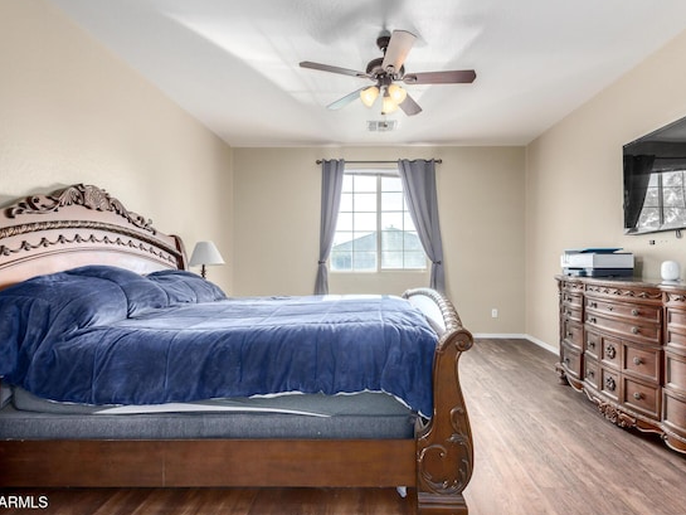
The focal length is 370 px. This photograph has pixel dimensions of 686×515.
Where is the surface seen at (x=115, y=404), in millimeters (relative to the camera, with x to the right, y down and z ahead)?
(-979, 636, 1648)

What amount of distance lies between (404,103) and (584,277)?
2.01 metres

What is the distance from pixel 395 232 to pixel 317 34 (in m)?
2.99

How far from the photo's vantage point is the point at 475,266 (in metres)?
5.06

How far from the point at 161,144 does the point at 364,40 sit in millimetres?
2163

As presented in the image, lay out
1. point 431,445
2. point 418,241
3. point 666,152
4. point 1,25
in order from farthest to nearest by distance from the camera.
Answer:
point 418,241, point 666,152, point 1,25, point 431,445

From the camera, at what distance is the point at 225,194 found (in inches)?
201

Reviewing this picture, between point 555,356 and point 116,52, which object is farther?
point 555,356

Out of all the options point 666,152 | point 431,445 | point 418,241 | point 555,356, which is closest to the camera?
point 431,445

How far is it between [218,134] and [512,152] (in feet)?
13.0

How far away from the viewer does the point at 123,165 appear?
3103 mm

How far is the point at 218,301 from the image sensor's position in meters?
3.04

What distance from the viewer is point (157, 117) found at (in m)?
3.56

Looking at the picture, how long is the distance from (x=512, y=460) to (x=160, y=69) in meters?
3.86

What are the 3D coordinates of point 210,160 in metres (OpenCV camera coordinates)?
(-1.63, -1.20, 4.67)

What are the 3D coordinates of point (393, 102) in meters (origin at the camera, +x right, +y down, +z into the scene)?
(0.38, -1.17, 2.77)

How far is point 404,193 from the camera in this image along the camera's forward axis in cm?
507

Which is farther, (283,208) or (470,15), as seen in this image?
(283,208)

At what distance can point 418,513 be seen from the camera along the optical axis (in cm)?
156

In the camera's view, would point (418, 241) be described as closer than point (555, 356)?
No

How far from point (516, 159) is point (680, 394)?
150 inches

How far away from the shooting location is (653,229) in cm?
269

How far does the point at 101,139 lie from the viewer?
2837mm
